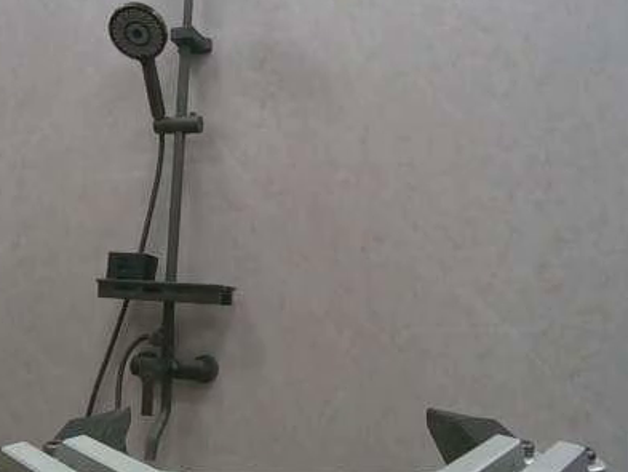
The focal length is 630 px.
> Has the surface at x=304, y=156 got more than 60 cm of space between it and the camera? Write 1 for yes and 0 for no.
1
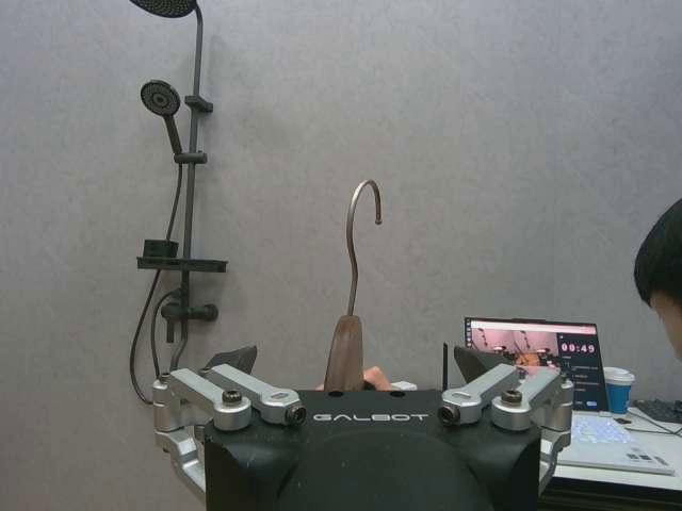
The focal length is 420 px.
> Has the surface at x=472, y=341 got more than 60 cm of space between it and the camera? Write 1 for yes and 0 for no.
1
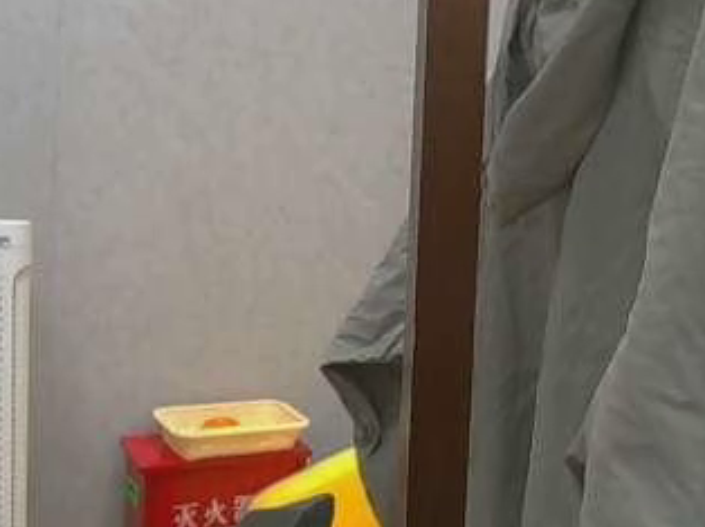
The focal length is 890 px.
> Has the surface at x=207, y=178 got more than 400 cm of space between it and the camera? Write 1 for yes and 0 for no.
0
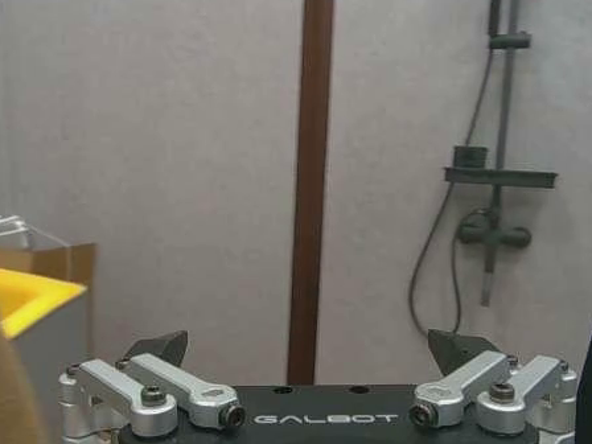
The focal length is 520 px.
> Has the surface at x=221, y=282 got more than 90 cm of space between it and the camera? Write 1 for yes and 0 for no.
1
